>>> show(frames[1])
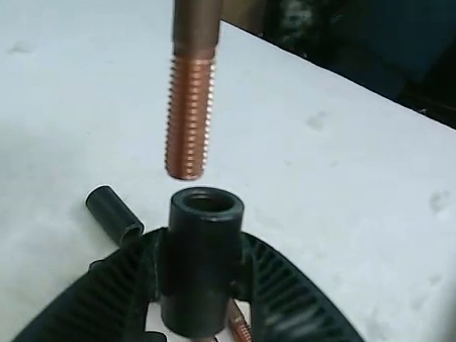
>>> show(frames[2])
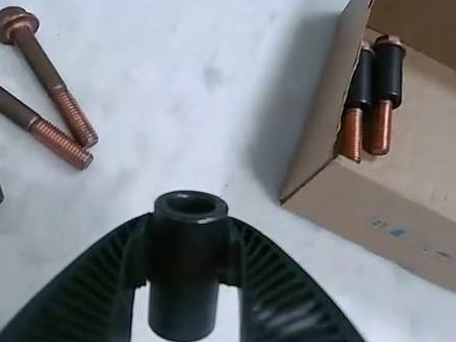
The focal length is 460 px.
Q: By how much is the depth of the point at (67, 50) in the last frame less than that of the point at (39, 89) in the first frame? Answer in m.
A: 0.115 m
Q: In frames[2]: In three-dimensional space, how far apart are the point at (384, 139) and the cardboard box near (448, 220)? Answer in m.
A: 0.063 m
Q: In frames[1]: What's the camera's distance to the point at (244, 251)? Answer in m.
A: 0.121 m
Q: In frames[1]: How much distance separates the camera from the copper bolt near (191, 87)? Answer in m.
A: 0.096 m
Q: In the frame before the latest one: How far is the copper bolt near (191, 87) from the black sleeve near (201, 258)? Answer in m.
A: 0.043 m
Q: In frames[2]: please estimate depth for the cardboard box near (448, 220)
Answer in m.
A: 0.161 m
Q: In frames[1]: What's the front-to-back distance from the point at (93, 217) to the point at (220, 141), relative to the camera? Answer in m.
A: 0.071 m
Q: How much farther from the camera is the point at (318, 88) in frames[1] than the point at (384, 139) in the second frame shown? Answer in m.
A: 0.185 m
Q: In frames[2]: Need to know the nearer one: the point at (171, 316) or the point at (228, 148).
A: the point at (171, 316)
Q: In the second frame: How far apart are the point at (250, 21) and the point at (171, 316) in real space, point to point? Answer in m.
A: 0.177 m
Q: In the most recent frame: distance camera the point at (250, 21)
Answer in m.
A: 0.248 m
